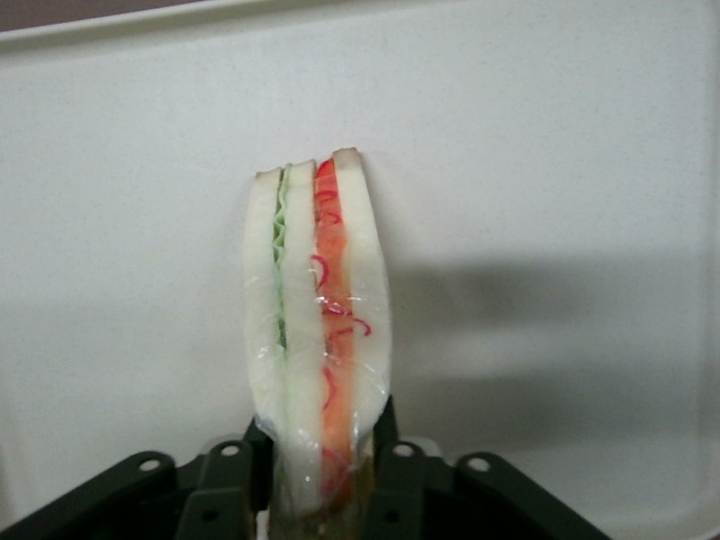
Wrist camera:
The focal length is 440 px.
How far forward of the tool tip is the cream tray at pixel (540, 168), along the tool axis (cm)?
4.2cm
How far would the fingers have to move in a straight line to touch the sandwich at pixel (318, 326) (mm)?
46mm
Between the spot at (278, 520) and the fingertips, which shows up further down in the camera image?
the spot at (278, 520)
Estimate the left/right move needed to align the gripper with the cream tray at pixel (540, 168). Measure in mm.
right 90mm
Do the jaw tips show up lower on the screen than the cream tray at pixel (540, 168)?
yes
